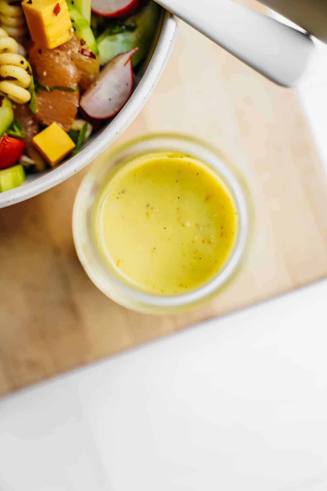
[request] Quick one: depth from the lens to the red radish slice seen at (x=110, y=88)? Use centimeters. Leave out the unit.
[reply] 28.3
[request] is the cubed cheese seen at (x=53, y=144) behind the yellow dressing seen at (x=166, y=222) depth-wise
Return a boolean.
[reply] false
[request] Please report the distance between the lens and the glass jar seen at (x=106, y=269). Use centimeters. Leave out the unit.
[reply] 32.6
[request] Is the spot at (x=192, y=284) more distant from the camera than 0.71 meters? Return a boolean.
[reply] false
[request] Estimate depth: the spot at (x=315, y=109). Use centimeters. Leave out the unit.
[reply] 39.8
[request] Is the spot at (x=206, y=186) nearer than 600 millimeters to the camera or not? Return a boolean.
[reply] true
